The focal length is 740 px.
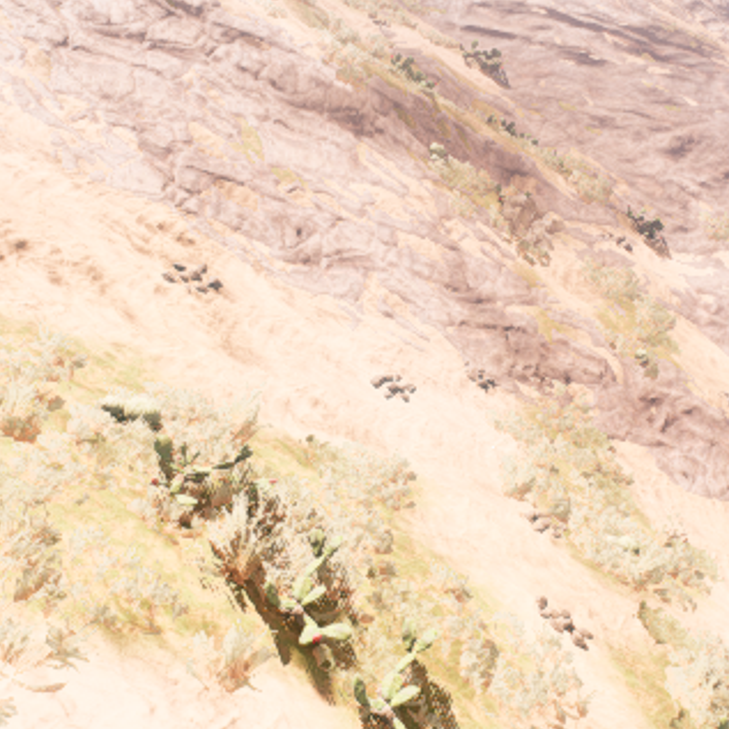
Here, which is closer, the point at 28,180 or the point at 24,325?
the point at 24,325

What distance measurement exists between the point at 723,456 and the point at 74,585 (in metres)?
10.1

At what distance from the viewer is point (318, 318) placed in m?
9.63

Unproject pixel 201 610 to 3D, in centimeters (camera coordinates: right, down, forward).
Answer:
(-98, 148, 464)

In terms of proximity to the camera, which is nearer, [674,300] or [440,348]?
[440,348]

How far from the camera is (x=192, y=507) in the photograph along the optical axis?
5.34m

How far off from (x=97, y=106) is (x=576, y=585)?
848cm

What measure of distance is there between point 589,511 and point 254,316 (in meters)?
4.61

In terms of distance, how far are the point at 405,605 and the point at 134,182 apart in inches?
262

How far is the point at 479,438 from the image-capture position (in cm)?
916

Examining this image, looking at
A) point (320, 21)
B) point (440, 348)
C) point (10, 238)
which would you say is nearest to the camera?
point (10, 238)

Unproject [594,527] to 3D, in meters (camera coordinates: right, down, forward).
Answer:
(2.67, 1.86, 8.50)

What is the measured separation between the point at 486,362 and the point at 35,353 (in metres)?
6.32

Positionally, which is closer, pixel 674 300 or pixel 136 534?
pixel 136 534

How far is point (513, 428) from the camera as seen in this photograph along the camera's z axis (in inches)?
377

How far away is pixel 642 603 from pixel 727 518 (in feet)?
13.2

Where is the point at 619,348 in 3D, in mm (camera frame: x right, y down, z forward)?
(4184, -294, 11813)

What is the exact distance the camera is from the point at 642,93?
19.7 meters

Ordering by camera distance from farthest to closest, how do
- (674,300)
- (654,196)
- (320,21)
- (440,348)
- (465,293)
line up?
(654,196) → (320,21) → (674,300) → (465,293) → (440,348)

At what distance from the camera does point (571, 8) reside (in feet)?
75.6

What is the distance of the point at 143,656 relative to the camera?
4120mm

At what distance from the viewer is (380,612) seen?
5330 millimetres

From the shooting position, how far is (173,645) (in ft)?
14.1
